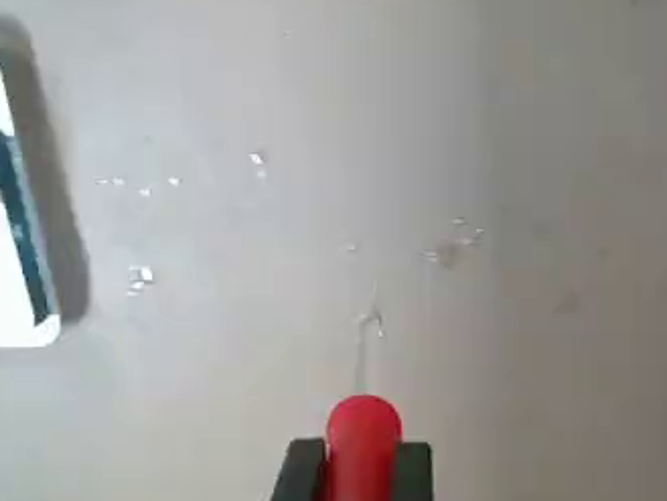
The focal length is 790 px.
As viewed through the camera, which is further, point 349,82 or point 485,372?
point 485,372

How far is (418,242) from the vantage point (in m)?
0.465

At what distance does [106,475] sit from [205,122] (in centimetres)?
28.1

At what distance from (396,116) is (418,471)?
12.84 inches

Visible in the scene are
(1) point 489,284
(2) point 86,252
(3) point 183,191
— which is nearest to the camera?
(1) point 489,284

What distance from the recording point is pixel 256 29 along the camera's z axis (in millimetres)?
445

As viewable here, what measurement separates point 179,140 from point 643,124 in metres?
0.270

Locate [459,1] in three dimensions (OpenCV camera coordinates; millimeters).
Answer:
(67, -134, 409)

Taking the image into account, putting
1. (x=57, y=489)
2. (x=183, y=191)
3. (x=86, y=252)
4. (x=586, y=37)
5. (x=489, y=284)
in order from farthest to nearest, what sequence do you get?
1. (x=57, y=489)
2. (x=86, y=252)
3. (x=183, y=191)
4. (x=489, y=284)
5. (x=586, y=37)

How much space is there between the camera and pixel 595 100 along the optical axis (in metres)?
0.408

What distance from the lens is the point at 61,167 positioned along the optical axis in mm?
511

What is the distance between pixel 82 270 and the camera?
1.755ft

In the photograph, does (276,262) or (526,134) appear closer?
(526,134)

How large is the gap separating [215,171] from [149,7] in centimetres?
10.3

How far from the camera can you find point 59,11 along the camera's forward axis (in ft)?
1.553

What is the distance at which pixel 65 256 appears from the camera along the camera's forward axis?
21.04 inches

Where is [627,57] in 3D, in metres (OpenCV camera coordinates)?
(0.155, -0.102, 0.396)

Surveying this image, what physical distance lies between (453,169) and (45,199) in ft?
0.871

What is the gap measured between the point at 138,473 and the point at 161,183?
221 mm

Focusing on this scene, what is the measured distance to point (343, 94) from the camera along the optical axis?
445 mm

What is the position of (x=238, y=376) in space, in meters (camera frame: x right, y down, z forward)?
(-0.061, 0.082, 0.532)

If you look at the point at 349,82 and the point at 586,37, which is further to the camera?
the point at 349,82

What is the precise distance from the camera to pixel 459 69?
0.422 meters
